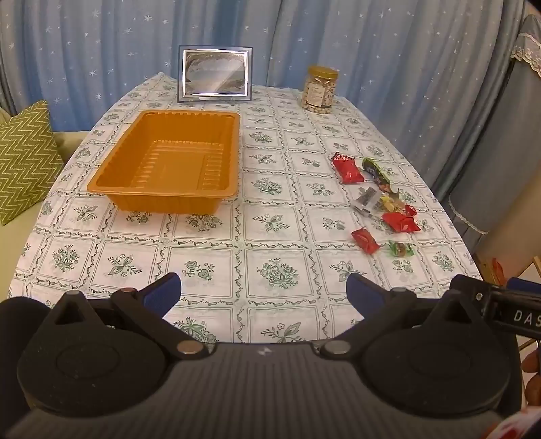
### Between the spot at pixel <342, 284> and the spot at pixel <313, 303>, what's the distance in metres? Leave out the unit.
0.052

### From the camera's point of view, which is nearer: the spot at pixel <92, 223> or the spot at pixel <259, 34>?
spot at pixel <92, 223>

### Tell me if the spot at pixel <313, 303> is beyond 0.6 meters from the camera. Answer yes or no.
No

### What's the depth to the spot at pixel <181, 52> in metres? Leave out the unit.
0.573

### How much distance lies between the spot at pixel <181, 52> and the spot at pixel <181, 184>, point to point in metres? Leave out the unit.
0.441

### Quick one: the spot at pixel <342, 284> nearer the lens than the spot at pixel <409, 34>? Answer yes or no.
Yes

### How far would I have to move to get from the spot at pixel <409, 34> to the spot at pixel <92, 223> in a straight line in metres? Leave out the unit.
1.284

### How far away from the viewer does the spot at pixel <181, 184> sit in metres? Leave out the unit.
0.412

